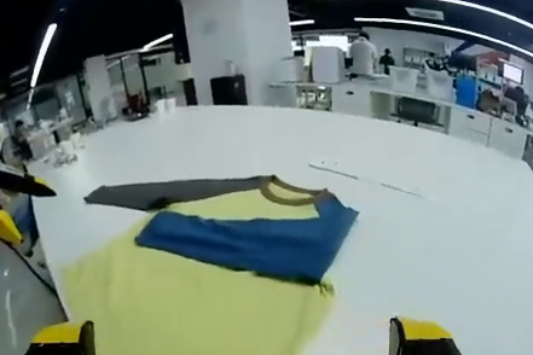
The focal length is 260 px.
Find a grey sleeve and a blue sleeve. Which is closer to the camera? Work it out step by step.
Grey sleeve: at (138, 196), depth ≈ 55.6 cm
Blue sleeve: at (277, 248), depth ≈ 35.0 cm
Depths: 35.0 < 55.6
Answer: blue sleeve
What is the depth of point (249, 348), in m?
0.23
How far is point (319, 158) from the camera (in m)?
0.61
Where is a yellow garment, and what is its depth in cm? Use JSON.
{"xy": [196, 337], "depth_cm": 24.9}
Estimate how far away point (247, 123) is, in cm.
99.3
